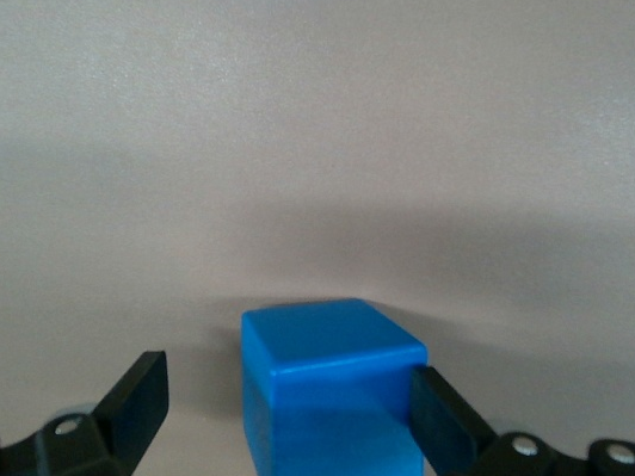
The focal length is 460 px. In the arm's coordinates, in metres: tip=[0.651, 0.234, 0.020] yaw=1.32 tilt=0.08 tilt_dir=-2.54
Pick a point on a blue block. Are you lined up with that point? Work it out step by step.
Blue block: pixel (327, 365)
Going straight down, the gripper lands at: (296, 369)
Offset right in the image ≈ 0.013 m
Offset up in the image ≈ 0.015 m
Image right, in the arm's axes = (cos(yaw), sin(yaw)) = (cos(1.32), sin(1.32)) = (0.248, 0.969)
Image up, in the arm's axes = (-sin(yaw), cos(yaw)) = (-0.969, 0.248)
Move = offset right · image right + offset up · image up = 0.013 · (0.248, 0.969) + 0.015 · (-0.969, 0.248) = (-0.011, 0.016) m
Target = tip + move = (0.651, 0.234) + (-0.011, 0.016) = (0.640, 0.250) m
Length of the move = √((-0.011)² + 0.016²) = 0.019 m
Lined up (within 0.02 m)? 0.019 < 0.02, so yes
